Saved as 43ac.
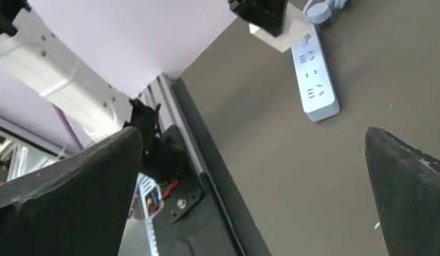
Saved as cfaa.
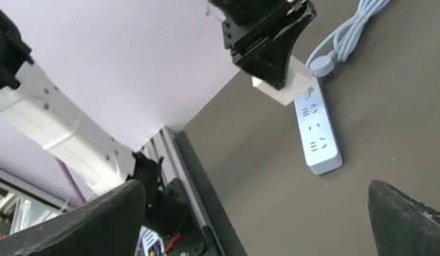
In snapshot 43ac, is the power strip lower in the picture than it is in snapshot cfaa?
no

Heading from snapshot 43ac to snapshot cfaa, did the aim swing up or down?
up

